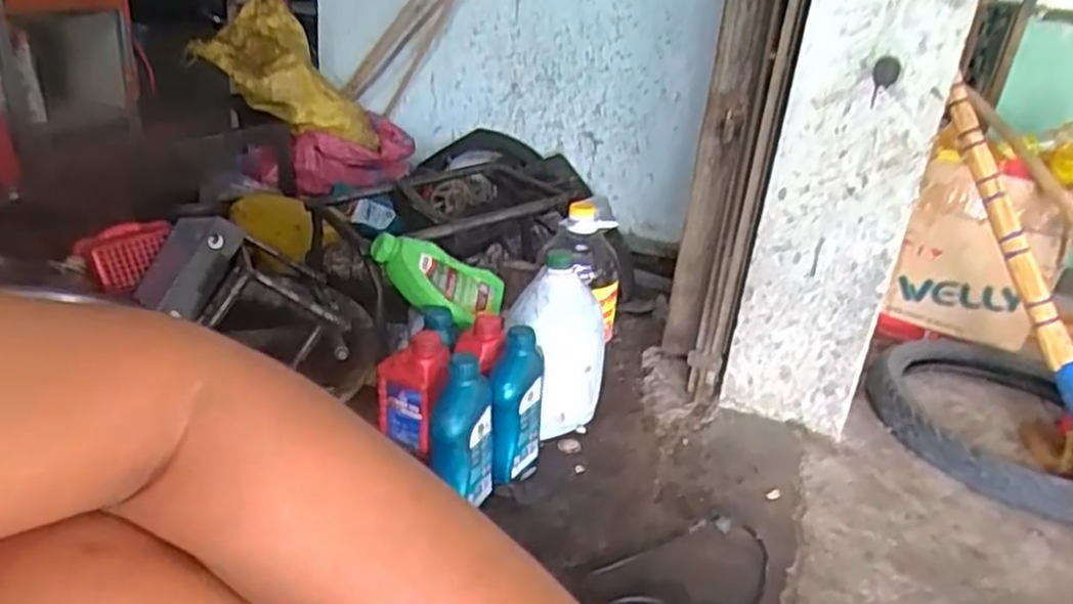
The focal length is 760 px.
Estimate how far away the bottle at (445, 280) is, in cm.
123.1
